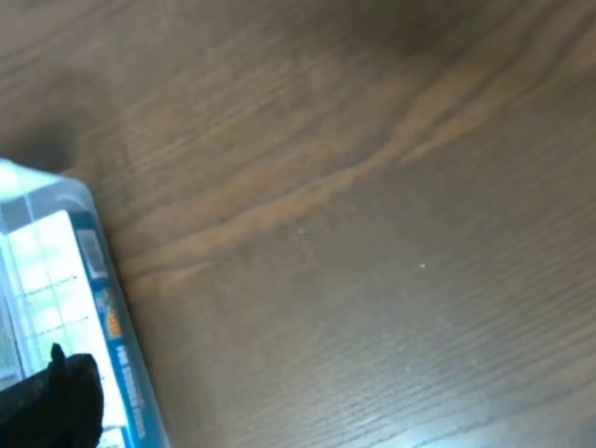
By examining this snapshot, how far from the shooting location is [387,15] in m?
0.323

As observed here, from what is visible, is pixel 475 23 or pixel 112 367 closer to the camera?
pixel 475 23

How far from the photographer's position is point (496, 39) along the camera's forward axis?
302 millimetres

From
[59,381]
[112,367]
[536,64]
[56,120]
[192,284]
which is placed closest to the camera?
[59,381]

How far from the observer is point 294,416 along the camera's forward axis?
332mm

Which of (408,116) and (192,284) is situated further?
(192,284)

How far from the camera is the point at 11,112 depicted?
1.333 ft

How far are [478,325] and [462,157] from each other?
0.101 m

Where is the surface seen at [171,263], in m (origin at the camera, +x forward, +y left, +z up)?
(0.362, 0.083, -0.026)

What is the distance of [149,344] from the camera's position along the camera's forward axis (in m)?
0.364

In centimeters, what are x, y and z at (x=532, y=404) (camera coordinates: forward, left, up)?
(28.9, -13.6, -10.4)

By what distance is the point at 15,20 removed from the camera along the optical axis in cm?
40.9

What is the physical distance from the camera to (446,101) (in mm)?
310

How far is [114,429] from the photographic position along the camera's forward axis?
0.331 meters

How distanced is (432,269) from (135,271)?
0.201m

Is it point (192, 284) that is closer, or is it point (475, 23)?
point (475, 23)

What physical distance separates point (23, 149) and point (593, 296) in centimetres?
40.1

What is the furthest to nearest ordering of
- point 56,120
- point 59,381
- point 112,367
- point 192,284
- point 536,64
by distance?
point 56,120 → point 192,284 → point 112,367 → point 536,64 → point 59,381

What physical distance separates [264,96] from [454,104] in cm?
12.4

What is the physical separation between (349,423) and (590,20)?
28.4cm

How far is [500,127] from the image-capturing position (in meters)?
0.300

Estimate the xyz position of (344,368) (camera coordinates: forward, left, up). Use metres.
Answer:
(0.323, -0.030, -0.090)
